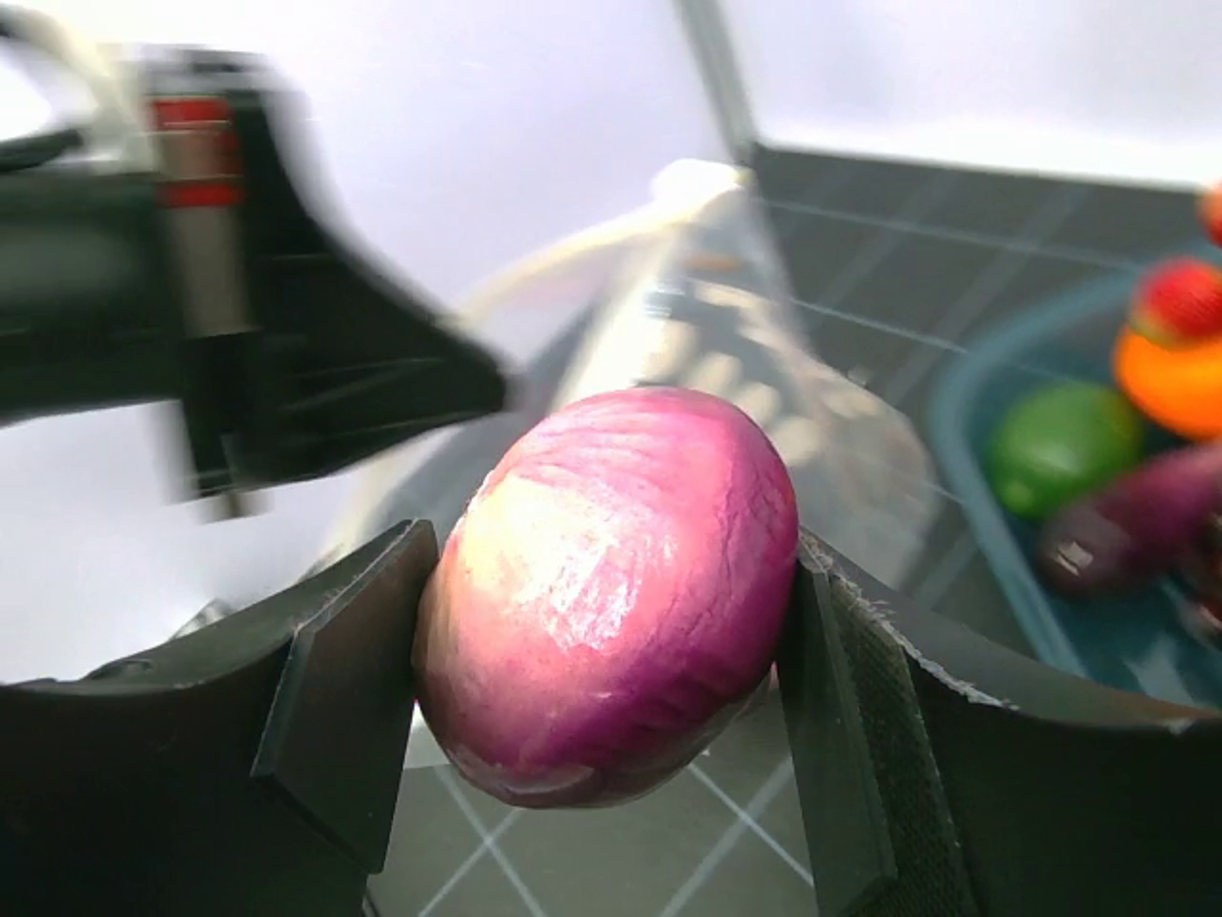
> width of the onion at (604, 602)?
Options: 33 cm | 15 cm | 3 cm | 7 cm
7 cm
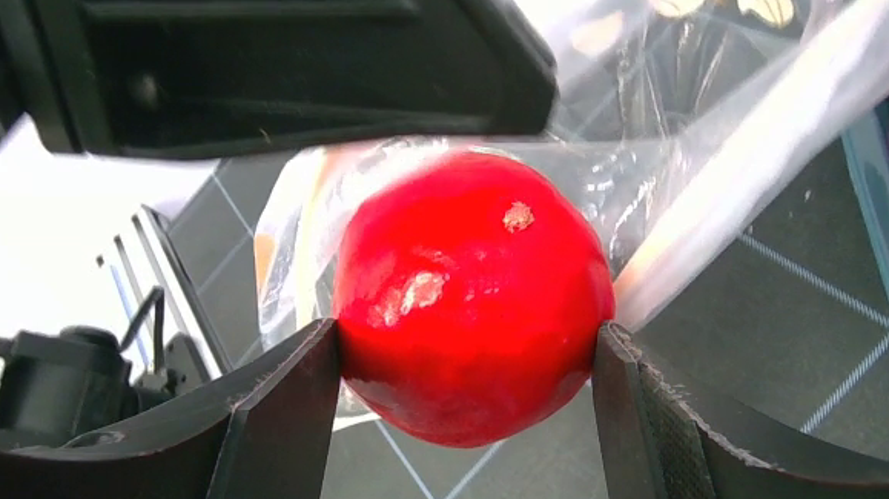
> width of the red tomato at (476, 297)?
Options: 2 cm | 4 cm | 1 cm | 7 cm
7 cm
